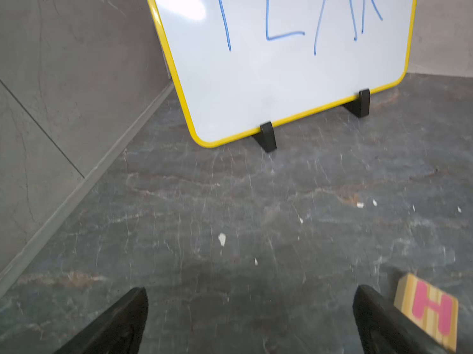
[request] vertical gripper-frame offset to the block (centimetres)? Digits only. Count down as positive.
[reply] 3.9
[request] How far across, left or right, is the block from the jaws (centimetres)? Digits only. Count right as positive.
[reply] 11.3
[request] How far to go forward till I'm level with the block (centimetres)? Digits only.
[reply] 2.4
